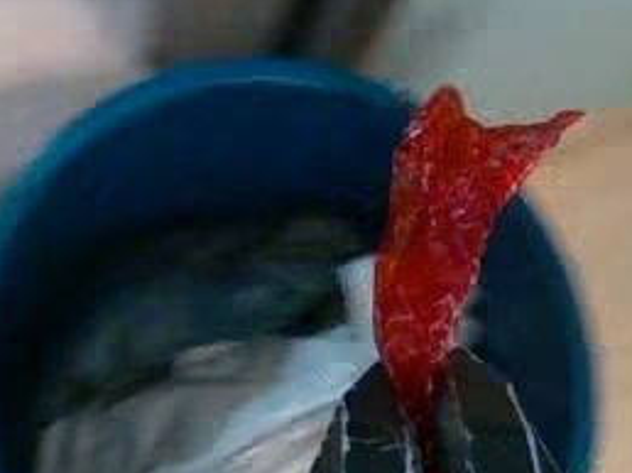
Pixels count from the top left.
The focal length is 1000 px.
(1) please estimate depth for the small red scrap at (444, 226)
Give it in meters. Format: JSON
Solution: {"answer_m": 0.096}
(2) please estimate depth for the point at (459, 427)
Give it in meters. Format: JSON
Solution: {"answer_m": 0.088}
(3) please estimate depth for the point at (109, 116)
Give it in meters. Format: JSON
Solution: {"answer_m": 0.455}
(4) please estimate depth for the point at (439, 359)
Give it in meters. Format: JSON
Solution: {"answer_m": 0.096}
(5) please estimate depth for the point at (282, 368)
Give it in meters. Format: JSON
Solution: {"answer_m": 0.505}
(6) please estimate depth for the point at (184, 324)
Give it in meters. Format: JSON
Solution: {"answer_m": 0.506}
